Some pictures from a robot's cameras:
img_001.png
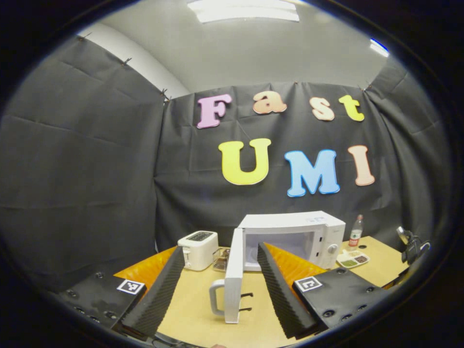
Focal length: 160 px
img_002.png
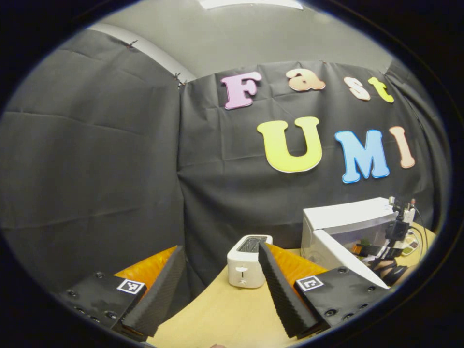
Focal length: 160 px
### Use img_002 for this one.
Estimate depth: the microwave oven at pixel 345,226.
13.7 inches

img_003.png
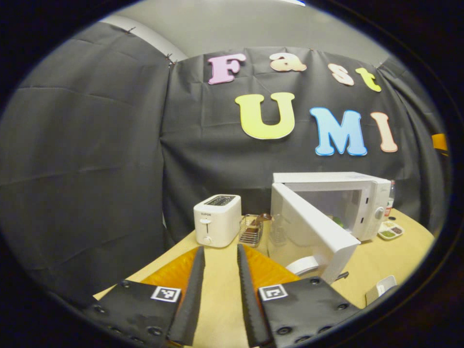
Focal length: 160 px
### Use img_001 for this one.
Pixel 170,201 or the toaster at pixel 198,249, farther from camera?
pixel 170,201

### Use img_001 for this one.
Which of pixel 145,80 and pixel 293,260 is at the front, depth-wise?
pixel 293,260

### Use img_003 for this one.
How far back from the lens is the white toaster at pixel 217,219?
19.7 inches

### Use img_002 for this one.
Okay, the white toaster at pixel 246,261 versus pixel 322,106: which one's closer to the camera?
the white toaster at pixel 246,261

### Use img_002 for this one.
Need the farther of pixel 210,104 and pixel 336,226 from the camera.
pixel 210,104

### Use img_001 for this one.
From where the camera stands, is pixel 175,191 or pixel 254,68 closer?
pixel 175,191

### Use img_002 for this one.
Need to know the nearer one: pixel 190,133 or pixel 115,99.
pixel 115,99

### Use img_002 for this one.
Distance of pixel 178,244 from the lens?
29.5 inches

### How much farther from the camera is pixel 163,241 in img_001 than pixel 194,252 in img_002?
6.0 inches

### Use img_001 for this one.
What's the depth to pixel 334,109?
38.1 inches

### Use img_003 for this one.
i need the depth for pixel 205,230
20.2 inches

